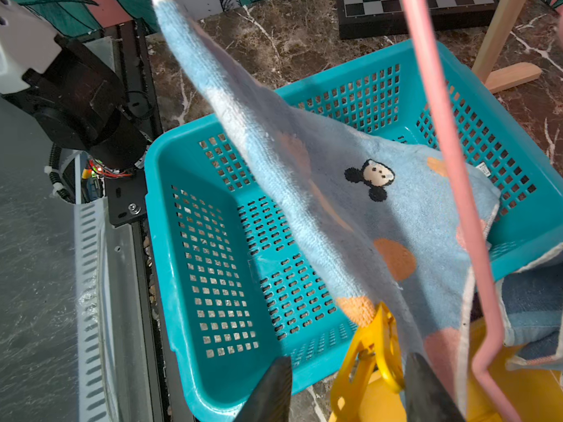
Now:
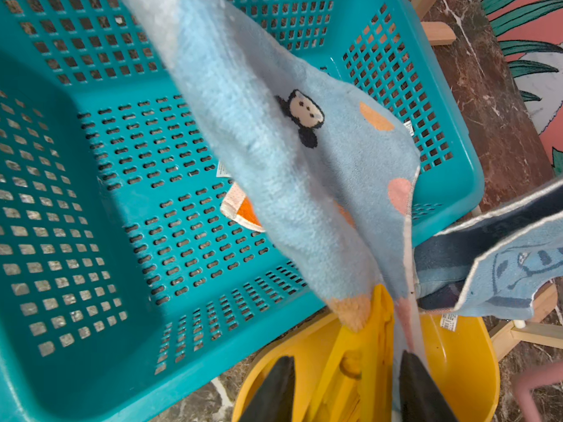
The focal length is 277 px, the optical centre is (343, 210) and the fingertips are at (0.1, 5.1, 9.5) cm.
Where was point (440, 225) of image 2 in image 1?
[522, 260]
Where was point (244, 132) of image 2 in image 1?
[277, 195]
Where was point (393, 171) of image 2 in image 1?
[463, 213]
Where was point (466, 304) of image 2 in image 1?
out of view
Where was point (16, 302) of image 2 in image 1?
[197, 321]
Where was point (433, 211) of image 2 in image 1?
[514, 247]
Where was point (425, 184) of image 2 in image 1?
[512, 221]
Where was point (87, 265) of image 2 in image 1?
[236, 305]
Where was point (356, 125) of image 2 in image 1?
[422, 176]
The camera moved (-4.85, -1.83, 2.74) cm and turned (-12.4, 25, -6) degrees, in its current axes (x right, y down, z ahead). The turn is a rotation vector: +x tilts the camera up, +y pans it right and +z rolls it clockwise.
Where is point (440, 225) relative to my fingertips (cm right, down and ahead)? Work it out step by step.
Same point in image 1: (522, 260)
Lens distortion: small
Without the rotation = (522, 260) rotated by (12.4, -25, 6) degrees = (377, 205)
Parallax in x = 377 - 440 = -63 px
Pixels from centre = 377 - 343 = 34 px
Depth = (focal length × move right - pixels from centre × move ahead) / parallax = (277 × (-4.85) - 34 × 2.74) / (-63) = (-1343.45 - 93.16) / (-63) = -1436.61 / (-63) = 22.8 cm
Right of the camera = (x - centre x) × depth / focal length = (440 - 343) × 22.8 / 277 = 8.0 cm
Down from the camera = (y - centre y) × depth / focal length = (225 - 210) × 22.8 / 277 = 1.2 cm
Offset = (right, down, depth) - fingertips = (8.0, 1.2, 22.8) - (0.1, 5.1, 9.5) = (7.9, -3.9, 13.3) cm
If I closed now, would that point be between the fingertips? no
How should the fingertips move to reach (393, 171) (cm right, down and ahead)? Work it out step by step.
Same point in image 1: (463, 213)
Lens distortion: small
Without the rotation = (463, 213) rotated by (12.4, -25, 6) degrees = (338, 159)
Parallax in x = 338 - 393 = -55 px
Pixels from centre = 338 - 343 = -5 px
Depth = (focal length × move right - pixels from centre × move ahead) / parallax = (277 × (-4.85) - (-5) × 2.74) / (-55) = (-1343.45 - (-13.7)) / (-55) = -1329.75 / (-55) = 24.2 cm
Right of the camera ≈ 4.4 cm
Down from the camera ≈ -3.2 cm
Offset = (right, down, depth) - fingertips = (4.4, -3.2, 24.2) - (0.1, 5.1, 9.5) = (4.3, -8.3, 14.7) cm
If I closed now, would that point be between the fingertips? no
